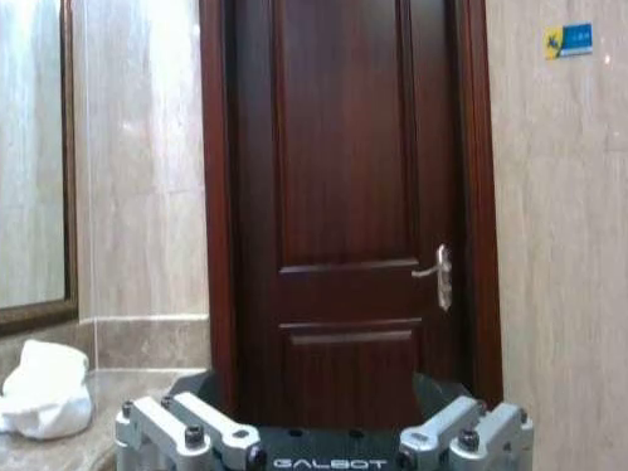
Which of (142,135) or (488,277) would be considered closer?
(488,277)

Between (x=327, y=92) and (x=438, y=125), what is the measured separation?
35.0 cm

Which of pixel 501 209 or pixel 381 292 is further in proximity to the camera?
pixel 381 292

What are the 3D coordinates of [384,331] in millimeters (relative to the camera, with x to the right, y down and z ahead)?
(216, 223, 1273)

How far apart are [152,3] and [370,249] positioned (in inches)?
35.03

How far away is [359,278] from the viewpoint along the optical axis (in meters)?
1.284

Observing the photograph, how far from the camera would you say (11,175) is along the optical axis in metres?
1.250

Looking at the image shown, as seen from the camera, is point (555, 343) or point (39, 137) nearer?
point (555, 343)

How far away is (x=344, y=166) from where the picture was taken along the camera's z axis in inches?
51.18

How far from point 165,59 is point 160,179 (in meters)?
0.280

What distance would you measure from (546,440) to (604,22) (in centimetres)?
87.4

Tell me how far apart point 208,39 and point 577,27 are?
104.6cm

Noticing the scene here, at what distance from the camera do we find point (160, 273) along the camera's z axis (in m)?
1.223

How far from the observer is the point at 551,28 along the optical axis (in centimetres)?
118.0

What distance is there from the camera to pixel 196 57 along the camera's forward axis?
1.252 m

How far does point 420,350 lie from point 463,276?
0.211 m

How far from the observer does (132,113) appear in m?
1.256

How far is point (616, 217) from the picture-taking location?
114.3 centimetres

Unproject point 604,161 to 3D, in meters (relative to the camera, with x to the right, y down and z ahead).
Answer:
(0.791, -0.150, 1.152)

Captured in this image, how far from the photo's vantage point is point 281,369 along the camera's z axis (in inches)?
50.76

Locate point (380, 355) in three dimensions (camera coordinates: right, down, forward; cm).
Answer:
(20.4, 27.8, 127.2)
